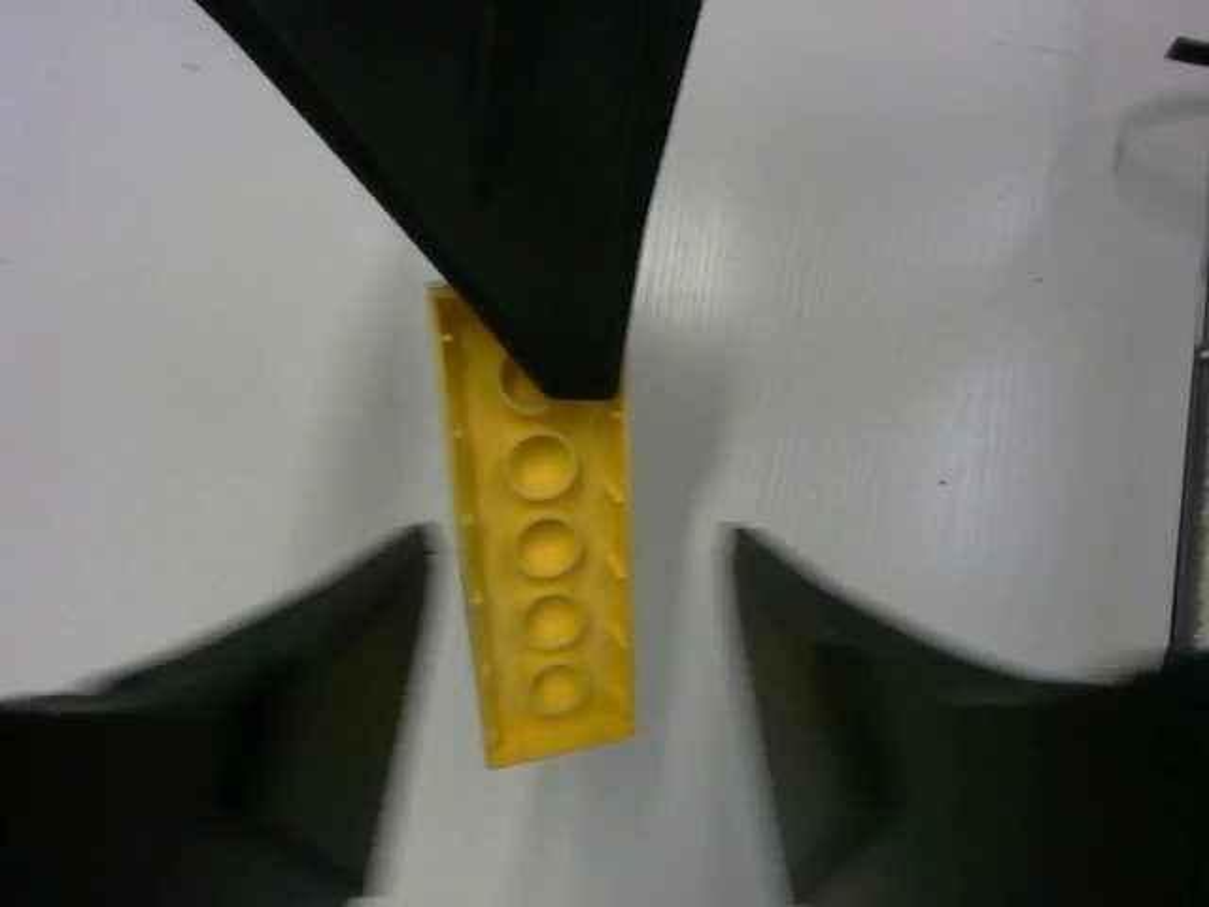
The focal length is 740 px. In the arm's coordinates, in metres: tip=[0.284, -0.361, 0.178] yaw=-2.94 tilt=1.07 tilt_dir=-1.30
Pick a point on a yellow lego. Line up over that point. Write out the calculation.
Yellow lego: at (539, 463)
Going straight down, the gripper lands at: (578, 546)
Offset right in the image ≈ -0.002 m
Offset up in the image ≈ 0.013 m
Image right, in the arm's axes = (cos(yaw), sin(yaw)) = (cos(-2.94), sin(-2.94)) = (-0.980, -0.200)
Image up, in the arm's axes = (-sin(yaw), cos(yaw)) = (0.200, -0.980)
Move = offset right × image right + offset up × image up = -0.002 × (-0.980, -0.200) + 0.013 × (0.200, -0.980) = (0.005, -0.012) m
New position = tip + move = (0.284, -0.361) + (0.005, -0.012) = (0.289, -0.373) m
Distance to move = √(0.005² + (-0.012)²) = 0.013 m
Lined up already (within 0.02 m)? 0.013 < 0.02, so yes
